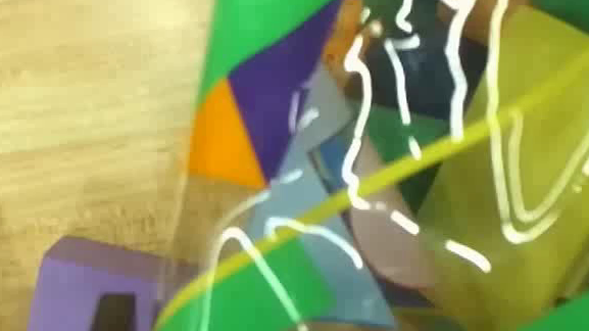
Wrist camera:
does the spot at x=180, y=156 sit further than 26 inches away from the lens
(Y/N) Answer: N
The spot at x=154, y=134 is how far from the camera, in inches? Answer: The camera is 10.8 inches from the spot at x=154, y=134.
How far does the camera sit from the spot at x=14, y=6, in inches? Answer: Maybe 10.5 inches.
Range to the spot at x=141, y=211, in inches? Answer: Approximately 10.9 inches.
